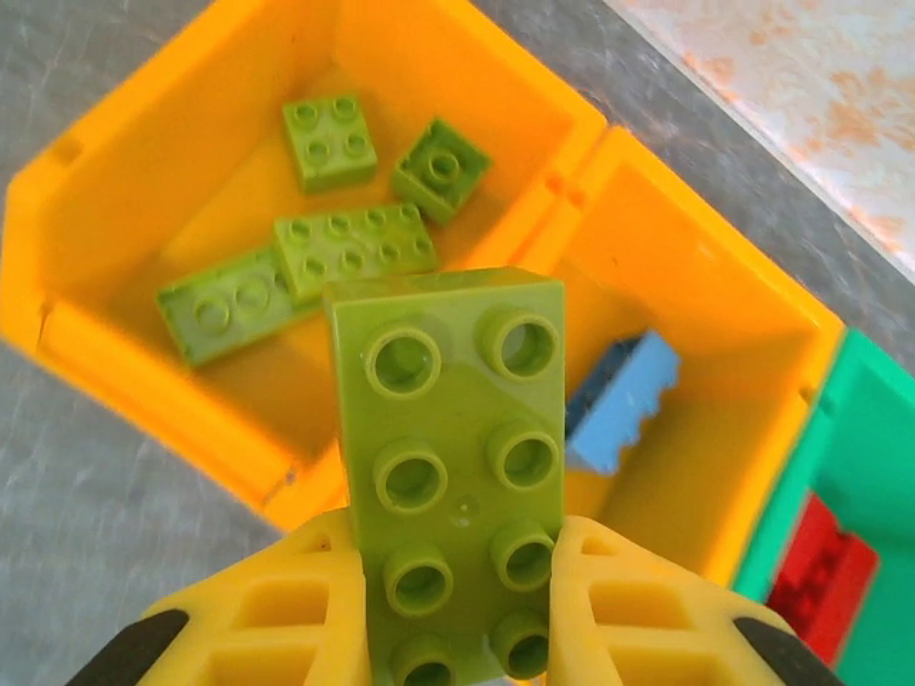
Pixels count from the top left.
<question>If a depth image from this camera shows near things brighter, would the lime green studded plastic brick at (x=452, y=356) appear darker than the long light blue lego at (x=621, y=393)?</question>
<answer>no</answer>
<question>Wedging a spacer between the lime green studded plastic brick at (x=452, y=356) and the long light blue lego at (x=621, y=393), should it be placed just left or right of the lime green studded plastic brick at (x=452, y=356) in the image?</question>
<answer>right</answer>
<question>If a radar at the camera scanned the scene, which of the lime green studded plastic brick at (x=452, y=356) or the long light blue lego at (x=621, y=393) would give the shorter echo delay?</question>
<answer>the lime green studded plastic brick</answer>
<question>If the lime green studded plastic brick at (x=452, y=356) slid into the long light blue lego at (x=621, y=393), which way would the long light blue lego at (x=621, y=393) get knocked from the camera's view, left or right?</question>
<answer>right</answer>
